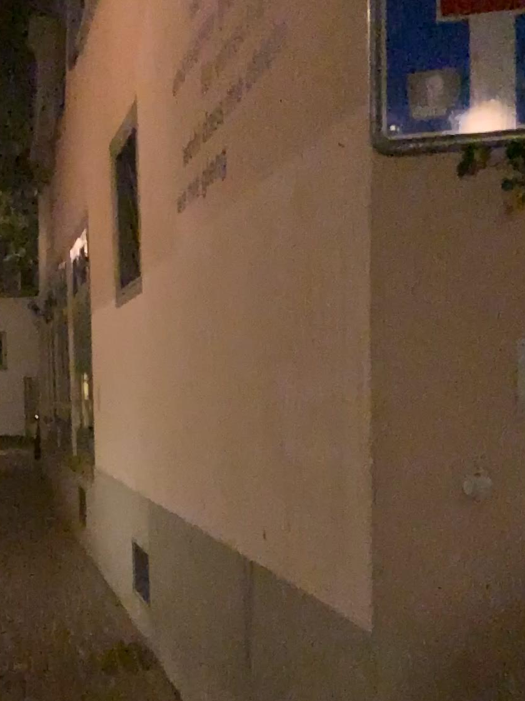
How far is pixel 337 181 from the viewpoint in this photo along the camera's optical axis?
118 inches

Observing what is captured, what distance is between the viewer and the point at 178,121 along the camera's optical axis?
445 centimetres

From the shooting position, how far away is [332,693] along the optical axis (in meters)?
3.05

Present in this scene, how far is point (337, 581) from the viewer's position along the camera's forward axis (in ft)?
9.82

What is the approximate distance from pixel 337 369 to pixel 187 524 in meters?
1.71

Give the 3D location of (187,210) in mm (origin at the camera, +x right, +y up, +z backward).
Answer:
(-325, 601, -4357)

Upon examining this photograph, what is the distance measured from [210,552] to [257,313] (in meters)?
1.20

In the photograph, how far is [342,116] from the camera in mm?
2970

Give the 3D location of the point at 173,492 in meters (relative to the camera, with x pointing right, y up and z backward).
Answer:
(-0.42, -0.67, -4.69)

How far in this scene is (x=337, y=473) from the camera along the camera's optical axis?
2986mm

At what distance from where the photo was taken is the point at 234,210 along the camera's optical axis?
3.59 m

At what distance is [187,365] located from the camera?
4.39 metres

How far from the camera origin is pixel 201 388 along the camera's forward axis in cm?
418

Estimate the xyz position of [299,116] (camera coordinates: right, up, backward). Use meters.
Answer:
(0.11, 0.70, -3.12)
